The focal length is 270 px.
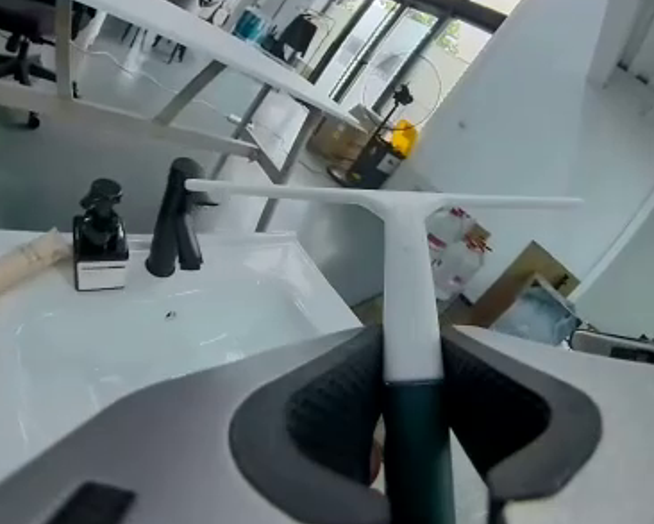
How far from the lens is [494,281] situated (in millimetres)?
2360

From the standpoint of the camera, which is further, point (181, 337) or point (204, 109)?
point (204, 109)

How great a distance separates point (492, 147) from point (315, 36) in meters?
3.706

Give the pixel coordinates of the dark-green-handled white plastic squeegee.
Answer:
[401, 263]

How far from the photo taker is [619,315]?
64.40 inches

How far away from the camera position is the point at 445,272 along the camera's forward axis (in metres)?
1.924

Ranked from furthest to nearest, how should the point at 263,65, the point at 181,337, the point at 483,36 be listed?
the point at 483,36 > the point at 263,65 > the point at 181,337

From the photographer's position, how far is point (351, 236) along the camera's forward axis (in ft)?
6.139

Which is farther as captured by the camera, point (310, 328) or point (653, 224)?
point (653, 224)

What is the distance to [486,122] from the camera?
6.969ft

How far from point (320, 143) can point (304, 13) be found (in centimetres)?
285.9

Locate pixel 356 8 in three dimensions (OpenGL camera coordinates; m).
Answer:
(0.212, 4.023, -3.168)

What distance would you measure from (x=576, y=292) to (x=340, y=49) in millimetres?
4659

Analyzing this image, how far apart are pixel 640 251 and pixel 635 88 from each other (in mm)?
1601

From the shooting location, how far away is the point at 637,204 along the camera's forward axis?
134.6 cm

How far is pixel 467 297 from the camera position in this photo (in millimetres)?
2563

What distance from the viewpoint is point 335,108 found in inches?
27.48

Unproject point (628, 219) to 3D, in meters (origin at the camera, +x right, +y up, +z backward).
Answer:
(2.598, 0.217, -1.429)
